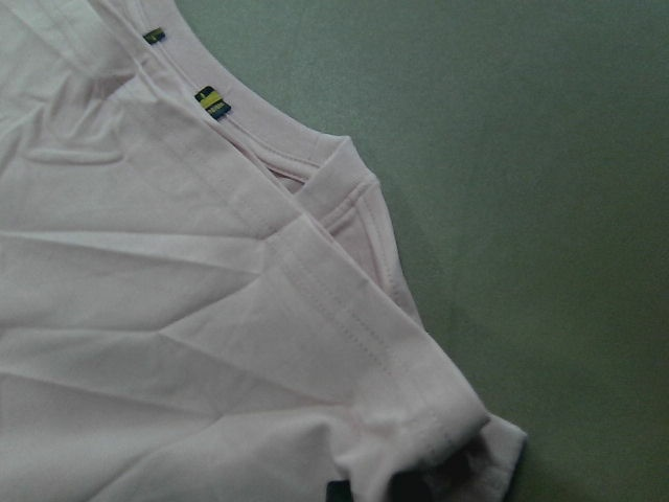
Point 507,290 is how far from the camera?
17.4 centimetres
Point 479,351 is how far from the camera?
16.9 centimetres
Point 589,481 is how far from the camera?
15.3 centimetres
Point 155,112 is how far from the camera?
21.4 centimetres
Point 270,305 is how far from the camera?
18.2 centimetres
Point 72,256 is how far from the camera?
19.9 centimetres
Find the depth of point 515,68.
20.1 centimetres
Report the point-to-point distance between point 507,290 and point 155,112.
16.5 centimetres
